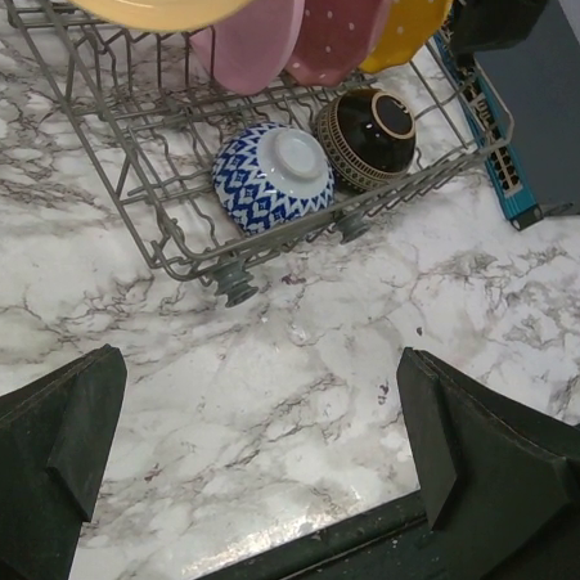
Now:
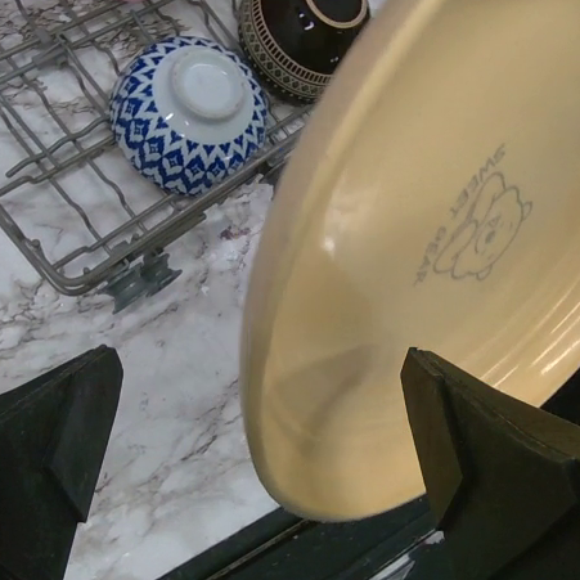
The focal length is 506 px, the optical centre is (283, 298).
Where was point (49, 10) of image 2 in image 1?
[177, 93]
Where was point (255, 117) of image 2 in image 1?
[328, 187]
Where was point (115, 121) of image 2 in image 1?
[217, 172]
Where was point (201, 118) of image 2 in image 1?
[291, 175]
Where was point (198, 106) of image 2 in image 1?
[291, 166]
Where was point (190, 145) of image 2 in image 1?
[279, 195]
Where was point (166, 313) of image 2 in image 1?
[230, 332]
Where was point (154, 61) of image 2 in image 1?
[260, 132]
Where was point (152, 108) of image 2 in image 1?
[254, 163]
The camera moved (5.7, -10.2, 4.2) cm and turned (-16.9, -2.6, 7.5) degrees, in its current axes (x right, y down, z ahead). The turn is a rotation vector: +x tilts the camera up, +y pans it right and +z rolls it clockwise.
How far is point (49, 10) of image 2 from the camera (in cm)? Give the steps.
In image 1: (177, 93)
Lens distortion: small
Without the rotation = (177, 93) rotated by (16.9, 2.6, -7.5) degrees = (143, -88)
Shift in y = -88 - 10 = -98 px
Pixels from centre = -88 - 298 = -386 px
Depth = (focal length * move down - pixels from centre * move ahead) / shift = (506 * (-10.2) - (-386) * 4.2) / (-98) = (-5161.2 - (-1621.2)) / (-98) = -3540 / (-98) = 36.1 cm
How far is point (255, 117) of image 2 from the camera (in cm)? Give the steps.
In image 1: (328, 187)
Lens distortion: small
Without the rotation = (328, 187) rotated by (16.9, 2.6, -7.5) degrees = (331, 6)
Shift in y = 6 - 117 = -111 px
Pixels from centre = 6 - 298 = -292 px
Depth = (focal length * move down - pixels from centre * move ahead) / shift = (506 * (-10.2) - (-292) * 4.2) / (-111) = (-5161.2 - (-1226.4)) / (-111) = -3934.8 / (-111) = 35.4 cm
